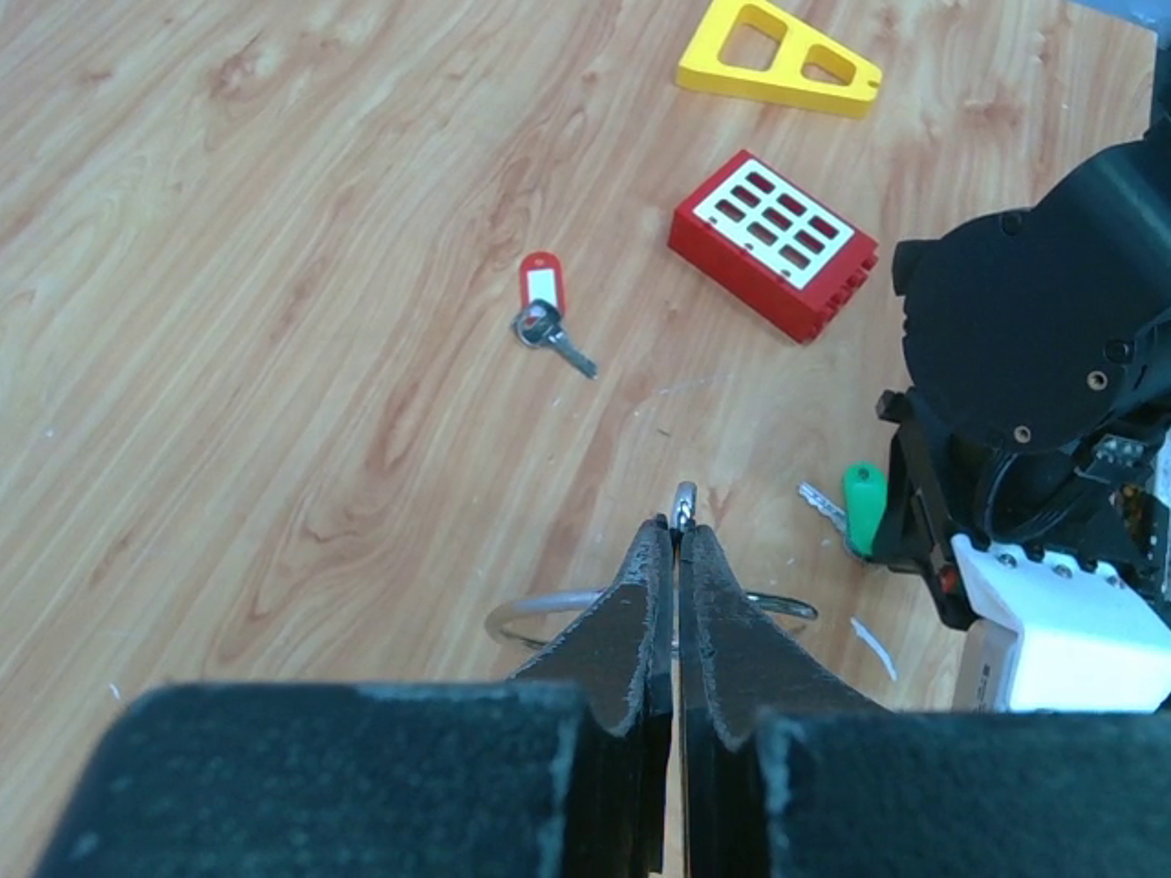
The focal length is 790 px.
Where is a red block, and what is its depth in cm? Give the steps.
Position in the image: (760, 236)
Endpoints: (698, 189), (848, 300)
Size in pixels = √((848 − 698)² + (300 − 189)²) = 187 px
Actual size ≈ 10.2 cm
Distance = focal length × actual size / size in pixels = 790 × 10.2 / 187 = 43.1 cm
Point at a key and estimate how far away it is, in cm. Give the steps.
Position in the image: (538, 321)
Endpoints: (523, 309), (591, 377)
Size in pixels = √((591 − 523)² + (377 − 309)²) = 96 px
Actual size ≈ 5.2 cm
Distance = focal length × actual size / size in pixels = 790 × 5.2 / 96 = 42.8 cm
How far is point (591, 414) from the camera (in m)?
0.402
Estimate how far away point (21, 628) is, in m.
0.322
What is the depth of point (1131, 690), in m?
0.213
